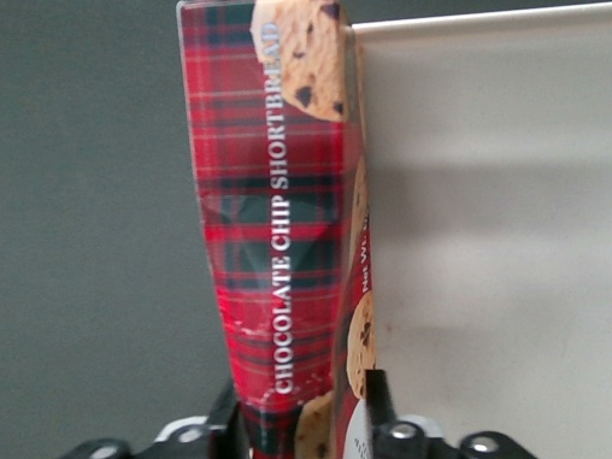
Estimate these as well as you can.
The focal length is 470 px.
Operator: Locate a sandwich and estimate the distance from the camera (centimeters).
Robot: The camera can't see the sandwich from here.
